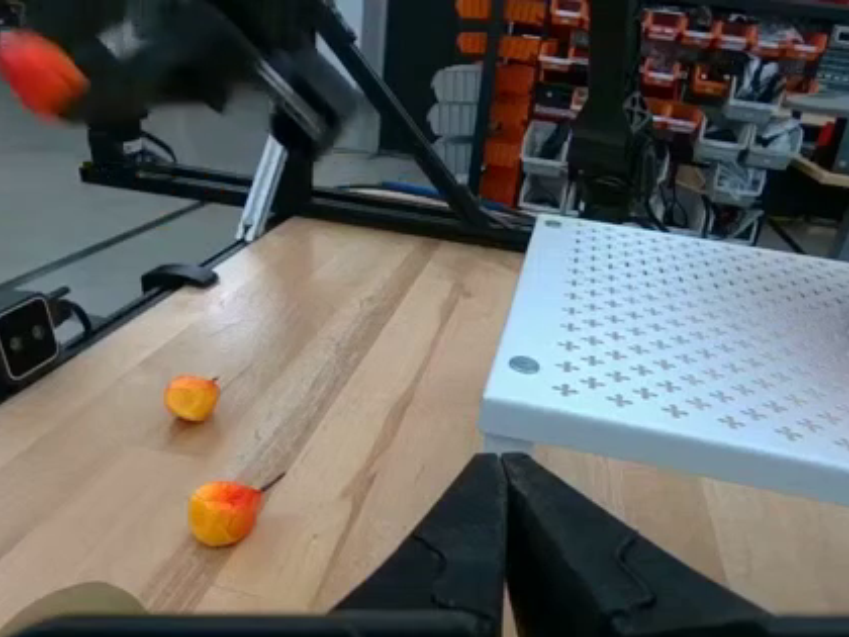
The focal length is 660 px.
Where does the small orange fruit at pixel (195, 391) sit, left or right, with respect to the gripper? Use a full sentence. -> With respect to the fingers, the small orange fruit at pixel (195, 391) is located on the left.
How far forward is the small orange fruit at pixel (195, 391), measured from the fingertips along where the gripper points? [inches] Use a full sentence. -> Looking down the gripper's axis, the fingertips are behind the small orange fruit at pixel (195, 391) by 10.2 inches.
